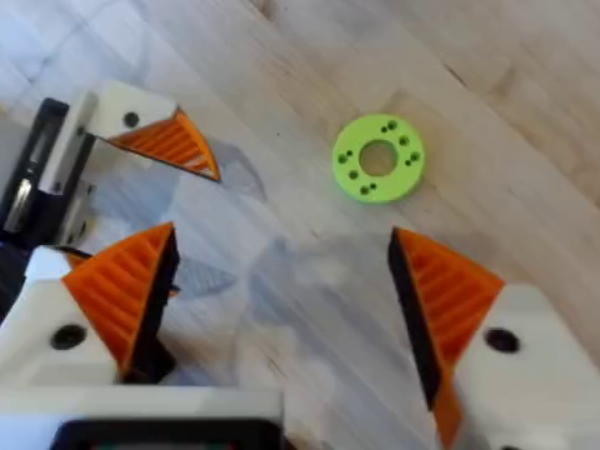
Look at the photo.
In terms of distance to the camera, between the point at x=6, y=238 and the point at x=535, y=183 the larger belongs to the point at x=535, y=183.
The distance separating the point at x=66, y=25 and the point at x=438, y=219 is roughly 45 centimeters.
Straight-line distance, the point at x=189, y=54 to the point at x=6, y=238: 28 centimeters.
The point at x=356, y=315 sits 47 centimeters from the camera.
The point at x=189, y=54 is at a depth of 47 centimeters.
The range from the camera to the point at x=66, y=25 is 48 centimeters.
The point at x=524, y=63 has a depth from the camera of 46 centimeters.
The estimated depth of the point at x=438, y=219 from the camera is 46 centimeters.
